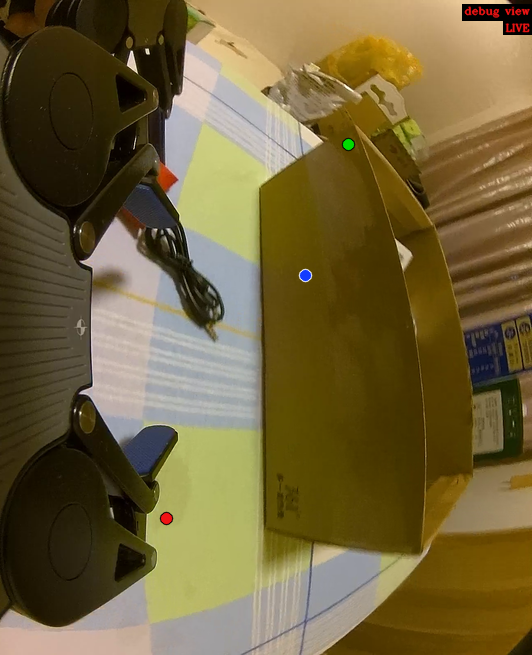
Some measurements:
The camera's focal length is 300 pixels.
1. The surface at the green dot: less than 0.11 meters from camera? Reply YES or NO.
NO.
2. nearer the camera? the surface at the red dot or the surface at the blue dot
The surface at the red dot.
